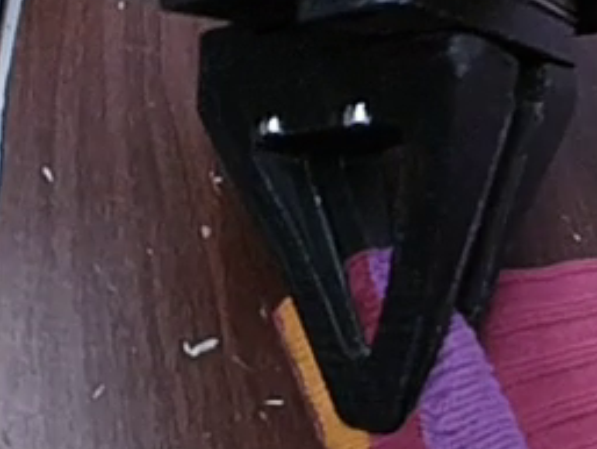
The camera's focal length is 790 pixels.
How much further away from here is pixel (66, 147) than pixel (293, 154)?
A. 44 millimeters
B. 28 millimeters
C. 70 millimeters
A
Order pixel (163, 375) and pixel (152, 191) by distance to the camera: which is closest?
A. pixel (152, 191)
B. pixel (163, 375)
B
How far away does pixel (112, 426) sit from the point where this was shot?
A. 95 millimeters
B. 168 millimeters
B
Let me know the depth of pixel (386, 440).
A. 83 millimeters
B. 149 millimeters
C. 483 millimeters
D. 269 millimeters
B
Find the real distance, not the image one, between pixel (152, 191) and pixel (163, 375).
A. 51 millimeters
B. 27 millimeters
A
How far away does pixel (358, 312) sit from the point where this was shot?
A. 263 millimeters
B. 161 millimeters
B
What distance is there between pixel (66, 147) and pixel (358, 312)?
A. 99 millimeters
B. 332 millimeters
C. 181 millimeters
A
